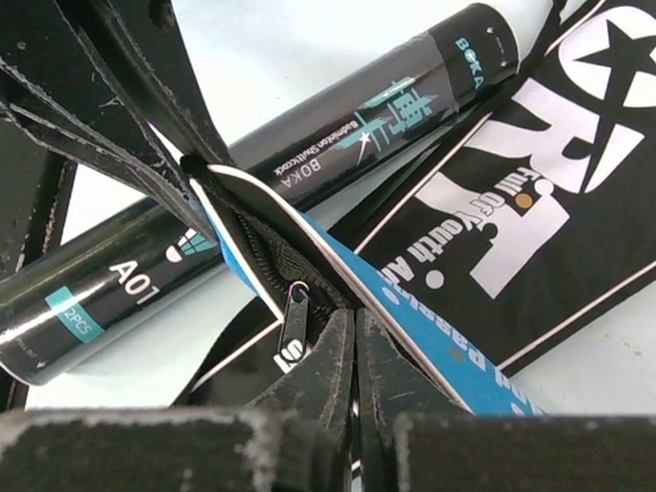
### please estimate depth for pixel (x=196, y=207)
0.183 m.

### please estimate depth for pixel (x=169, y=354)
0.354 m.

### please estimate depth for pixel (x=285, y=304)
0.165 m.

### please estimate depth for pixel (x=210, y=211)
0.172 m.

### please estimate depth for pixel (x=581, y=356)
0.365 m.

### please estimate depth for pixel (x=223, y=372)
0.329 m.

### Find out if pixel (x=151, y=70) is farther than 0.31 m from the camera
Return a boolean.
False

